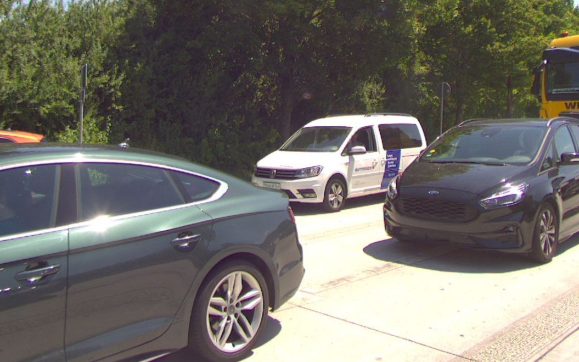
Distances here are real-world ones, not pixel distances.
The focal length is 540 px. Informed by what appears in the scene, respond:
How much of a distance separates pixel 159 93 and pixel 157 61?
0.97 metres

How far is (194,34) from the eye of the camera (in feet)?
56.9

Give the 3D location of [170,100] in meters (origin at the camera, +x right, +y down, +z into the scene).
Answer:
(-3.48, -2.25, 15.53)

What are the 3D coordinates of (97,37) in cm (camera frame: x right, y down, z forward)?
(-540, -386, 1457)

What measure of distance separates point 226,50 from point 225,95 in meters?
2.78

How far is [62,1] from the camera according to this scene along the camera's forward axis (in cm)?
1443

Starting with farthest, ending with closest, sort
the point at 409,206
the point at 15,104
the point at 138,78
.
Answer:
the point at 138,78, the point at 15,104, the point at 409,206

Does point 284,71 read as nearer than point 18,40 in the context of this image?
No

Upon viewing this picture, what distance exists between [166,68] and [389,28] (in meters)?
7.29

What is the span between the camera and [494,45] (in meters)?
23.9

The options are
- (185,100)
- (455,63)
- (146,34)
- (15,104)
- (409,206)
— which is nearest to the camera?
(409,206)

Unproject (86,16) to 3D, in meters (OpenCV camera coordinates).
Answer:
(-5.79, -4.51, 14.69)

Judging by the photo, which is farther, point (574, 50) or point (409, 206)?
point (574, 50)

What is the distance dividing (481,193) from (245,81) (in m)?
12.7

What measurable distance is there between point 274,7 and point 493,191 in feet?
33.0

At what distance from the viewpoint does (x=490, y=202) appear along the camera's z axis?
634 centimetres

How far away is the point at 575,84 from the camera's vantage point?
12.6 m

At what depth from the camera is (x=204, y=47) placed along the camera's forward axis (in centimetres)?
1658

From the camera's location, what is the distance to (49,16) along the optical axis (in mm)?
13781

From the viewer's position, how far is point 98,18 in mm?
14508

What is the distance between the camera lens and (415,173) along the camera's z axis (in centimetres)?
712

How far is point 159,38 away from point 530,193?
1280cm

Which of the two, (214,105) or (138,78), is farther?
(214,105)
